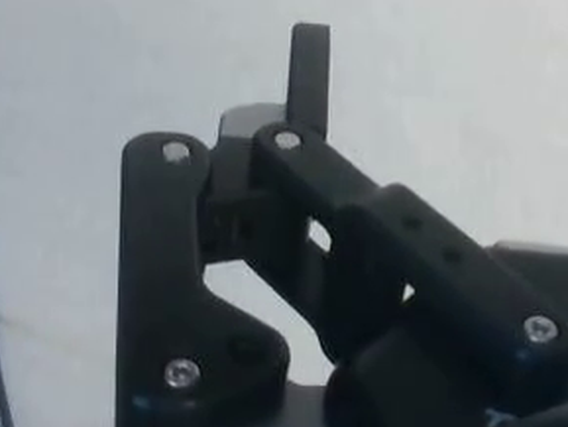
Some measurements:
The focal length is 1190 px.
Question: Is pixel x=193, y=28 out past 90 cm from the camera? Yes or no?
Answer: no

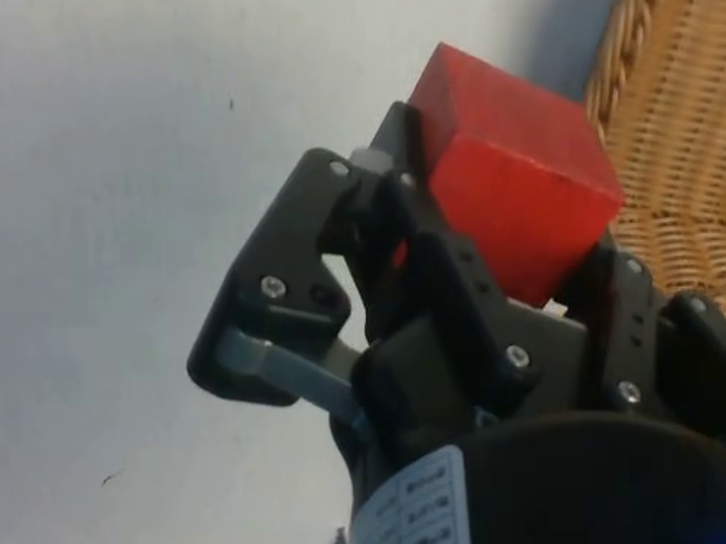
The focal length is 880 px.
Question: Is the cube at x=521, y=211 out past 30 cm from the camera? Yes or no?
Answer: no

